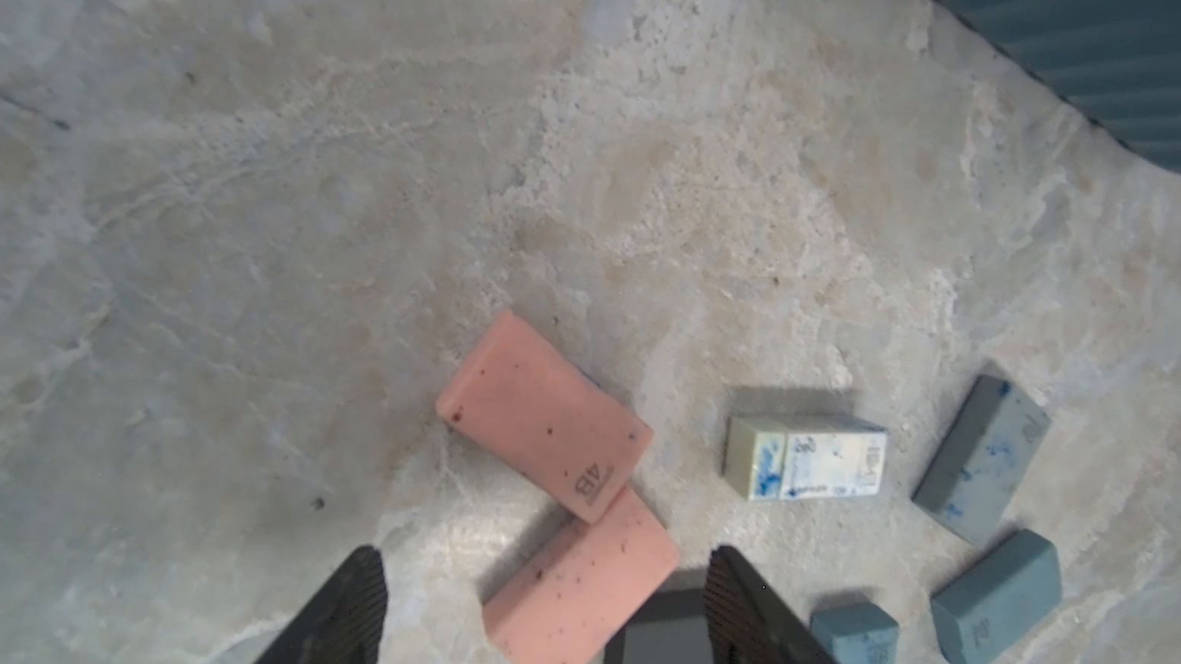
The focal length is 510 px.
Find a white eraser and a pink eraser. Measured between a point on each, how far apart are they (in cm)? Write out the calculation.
White eraser: pixel (807, 456), depth ~ 12.8 cm
Pink eraser: pixel (579, 602), depth ~ 11.7 cm
Gap in the image plane ~ 6.4 cm
Depth gap = 12.8 - 11.7 = 1.1 cm
Straight-line distance = sqrt(gap in the image plane**2 + depth gap**2) = sqrt(6.4**2 + 1.1**2) = 6.5 cm
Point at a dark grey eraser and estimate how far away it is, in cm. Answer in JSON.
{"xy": [661, 661], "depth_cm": 12.6}
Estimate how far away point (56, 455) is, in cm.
9.2
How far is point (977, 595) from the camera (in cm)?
16.2
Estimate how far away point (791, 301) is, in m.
0.135
